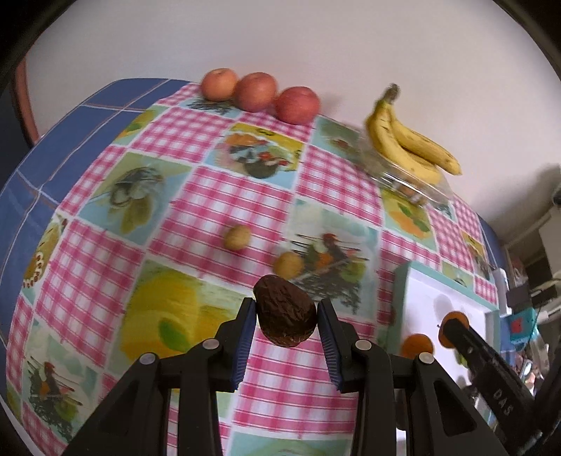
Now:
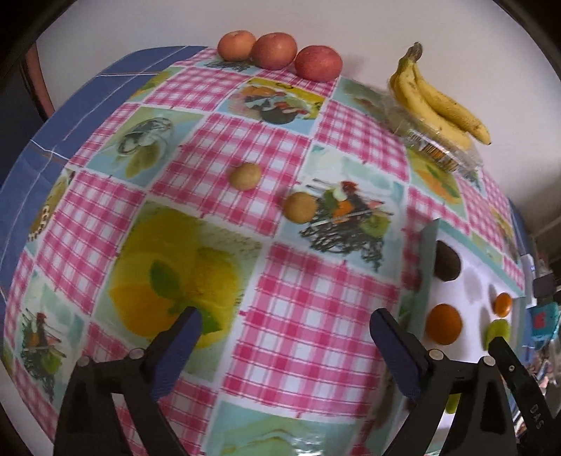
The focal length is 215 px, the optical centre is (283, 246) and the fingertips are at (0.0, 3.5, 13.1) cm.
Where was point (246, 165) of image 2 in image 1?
[237, 226]
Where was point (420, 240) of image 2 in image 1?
[393, 280]
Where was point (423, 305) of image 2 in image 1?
[397, 337]
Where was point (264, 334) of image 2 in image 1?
[265, 375]
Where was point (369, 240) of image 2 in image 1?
[347, 286]
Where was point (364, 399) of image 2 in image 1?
[351, 418]
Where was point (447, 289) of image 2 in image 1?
[419, 319]
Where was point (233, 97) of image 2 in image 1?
[219, 147]
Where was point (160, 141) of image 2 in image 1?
[151, 195]
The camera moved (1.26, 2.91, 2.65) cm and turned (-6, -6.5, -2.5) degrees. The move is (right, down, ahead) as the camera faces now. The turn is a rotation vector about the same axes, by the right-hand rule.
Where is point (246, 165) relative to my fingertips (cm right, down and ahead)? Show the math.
In image 1: (237, 226)
Lens distortion: too large to triangulate
Depth ≈ 16.8 cm
Right of the camera ≈ -3.1 cm
Down from the camera ≈ -6.7 cm
Offset = (right, down, depth) - fingertips = (-3.1, -6.7, 16.8) - (0.0, 3.5, 13.1) = (-3.1, -10.2, 3.7) cm
Between the fingers? no
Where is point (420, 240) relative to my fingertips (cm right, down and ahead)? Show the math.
In image 1: (393, 280)
Lens distortion: too large to triangulate
Depth ≈ 19.8 cm
Right of the camera ≈ 14.6 cm
Down from the camera ≈ -0.6 cm
Offset = (right, down, depth) - fingertips = (14.6, -0.6, 19.8) - (0.0, 3.5, 13.1) = (14.6, -4.1, 6.7) cm
Between the fingers? no
